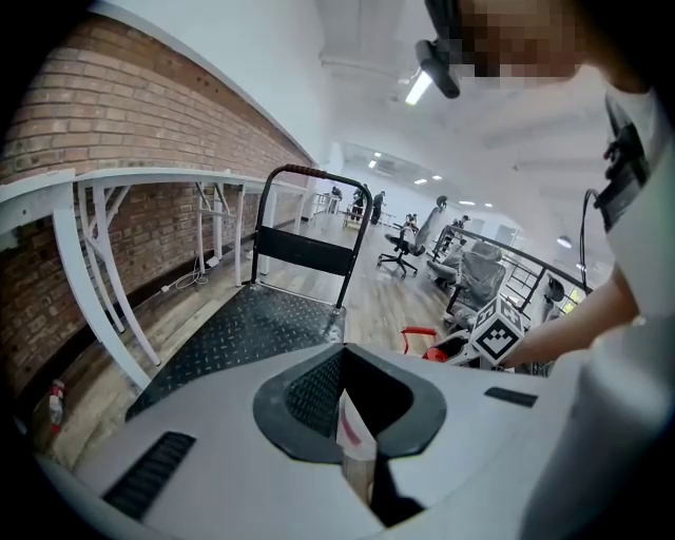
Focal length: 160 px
Measure the straight-line distance from the cart at 244,328 to the spot at 252,308.
I'd say 0.13 m.
Depth of the cart at 244,328 from the viewer?
Somewhere near 0.58 m.
is the spot at 407,236 more distant from the lens than the spot at 212,306
(Y/N)
Y
If I drew a straight line from the spot at 393,284 to the spot at 403,196, how long would it be?
About 3.71 m apart.
Tell me: the spot at 403,196 or the spot at 253,203, which is nearer the camera?
The spot at 253,203.
Find the difference in distance from the camera, the spot at 393,284 versus the spot at 280,277.
The spot at 393,284 sits 0.51 m further back.
how far between the spot at 280,277 and the spot at 212,306
That's roughly 0.59 m.
how far away is the spot at 252,308 from the camera in this shot
The spot at 252,308 sits about 0.69 m away.
